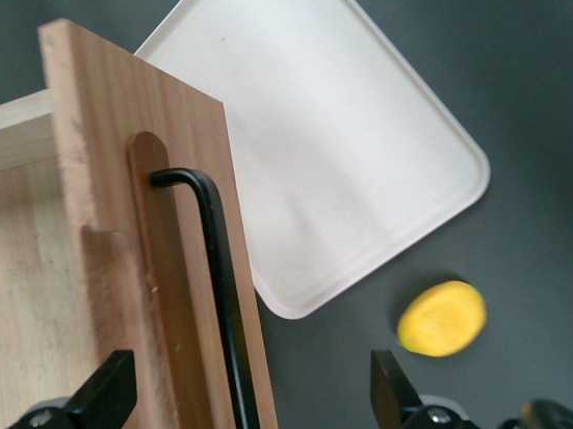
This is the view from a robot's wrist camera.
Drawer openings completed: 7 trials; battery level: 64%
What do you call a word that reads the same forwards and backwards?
A word that reads the same both ways is called a palindrome.
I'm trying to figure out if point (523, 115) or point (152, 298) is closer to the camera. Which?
Point (152, 298).
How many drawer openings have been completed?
7 trials of drawer opening have been completed.
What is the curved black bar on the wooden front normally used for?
Pulling it open
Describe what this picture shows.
A wooden drawer with a black handle sits beside a white tray and a yellow lemon-like object on a dark grey surface, with black gripper parts at the bottom edge.
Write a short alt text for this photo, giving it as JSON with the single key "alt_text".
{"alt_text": "Wooden drawer with a black handle next to a white tray and a yellow fruit-like object on a dark grey surface"}
